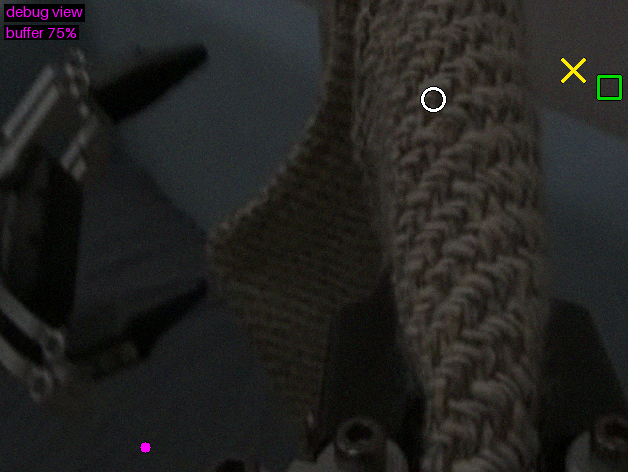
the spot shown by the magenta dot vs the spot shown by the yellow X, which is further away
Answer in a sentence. As for the spot shown by the magenta dot and the spot shown by the yellow X, the farther away is the spot shown by the magenta dot.
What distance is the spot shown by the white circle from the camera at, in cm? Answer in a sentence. The spot shown by the white circle is at a depth of 12.0 cm.
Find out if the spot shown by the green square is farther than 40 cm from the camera Yes.
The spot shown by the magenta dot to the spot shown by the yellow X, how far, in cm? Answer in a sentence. The 3D distance between the spot shown by the magenta dot and the spot shown by the yellow X comes to 71.9 cm.
